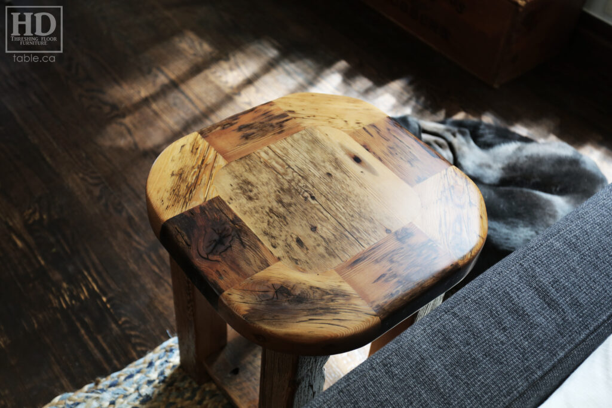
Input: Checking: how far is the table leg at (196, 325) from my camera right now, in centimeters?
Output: About 139.3 centimeters.
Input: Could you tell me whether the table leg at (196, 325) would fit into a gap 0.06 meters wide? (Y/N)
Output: N.
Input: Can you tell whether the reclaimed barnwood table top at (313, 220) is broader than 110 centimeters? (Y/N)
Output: N.
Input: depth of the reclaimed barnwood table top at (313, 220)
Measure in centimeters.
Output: About 122.0 centimeters.
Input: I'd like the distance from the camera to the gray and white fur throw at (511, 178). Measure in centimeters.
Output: About 183.3 centimeters.
